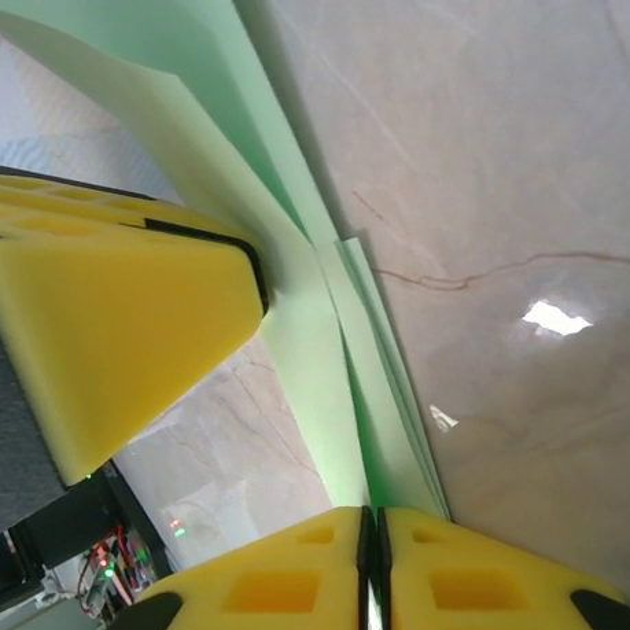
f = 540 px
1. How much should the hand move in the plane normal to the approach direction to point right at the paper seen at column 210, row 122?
You'd move 2.8 centimeters left and 6.4 centimeters up.
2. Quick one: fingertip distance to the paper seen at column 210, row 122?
Around 7.6 centimeters, I'd say.
